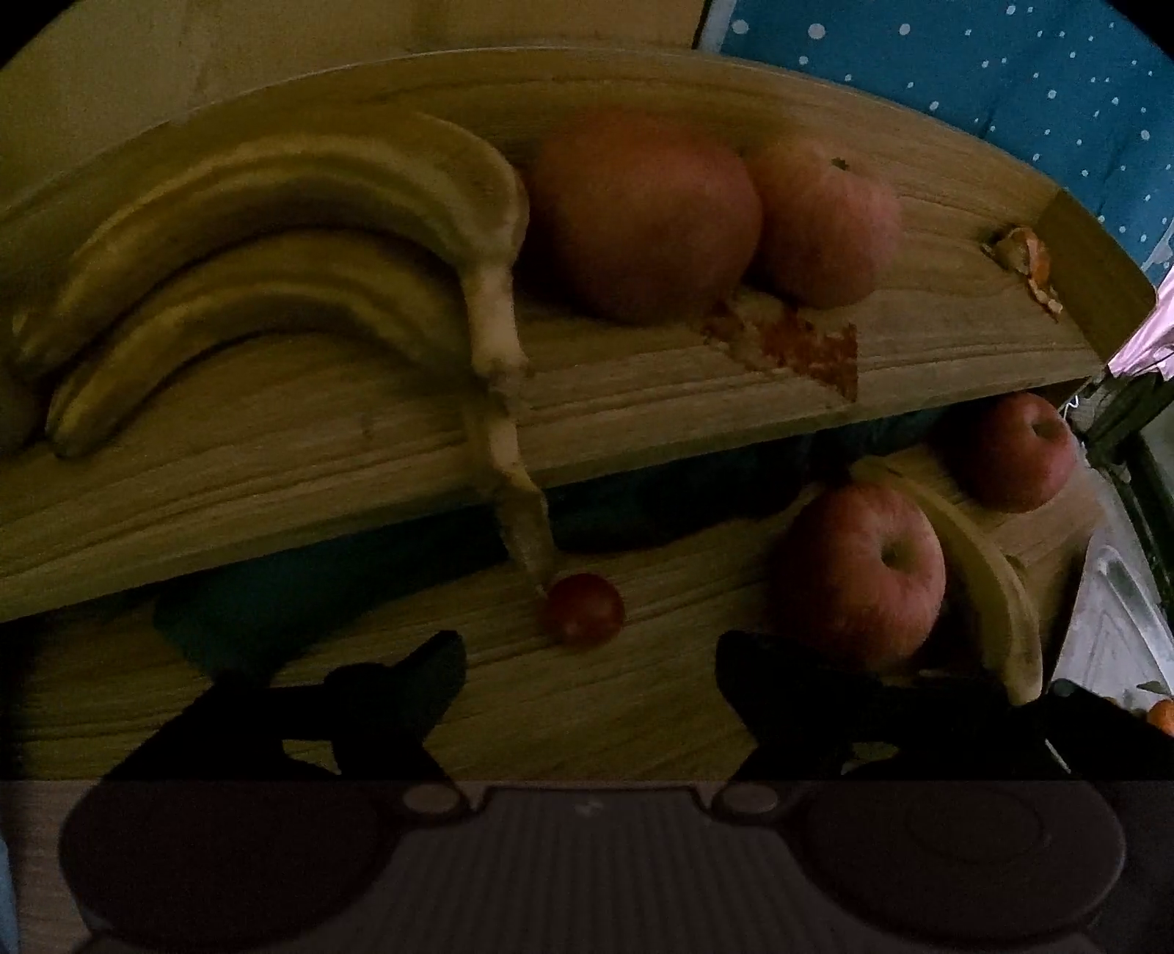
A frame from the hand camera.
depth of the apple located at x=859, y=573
About 15.3 centimeters
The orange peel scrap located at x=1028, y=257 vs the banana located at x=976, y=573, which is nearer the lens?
The banana
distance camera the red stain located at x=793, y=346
About 16.9 centimeters
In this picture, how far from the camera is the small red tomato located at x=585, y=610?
About 17.3 centimeters
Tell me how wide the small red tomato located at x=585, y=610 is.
About 2.8 centimeters
